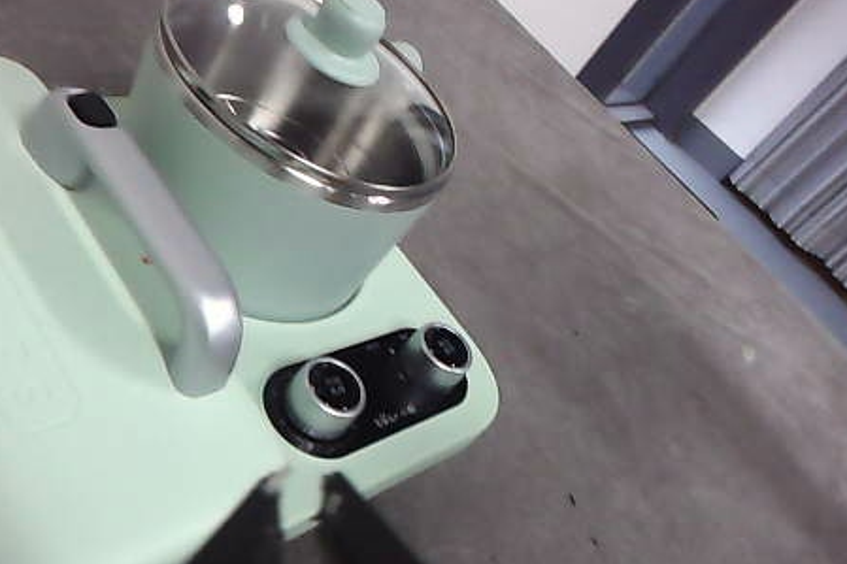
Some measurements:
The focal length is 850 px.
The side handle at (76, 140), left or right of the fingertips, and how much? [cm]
8.9 cm to the left.
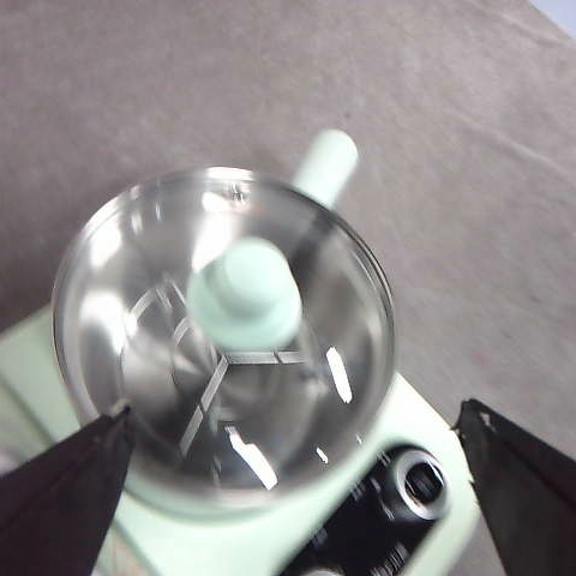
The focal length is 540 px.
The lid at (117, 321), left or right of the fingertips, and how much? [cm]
8.3 cm to the left.
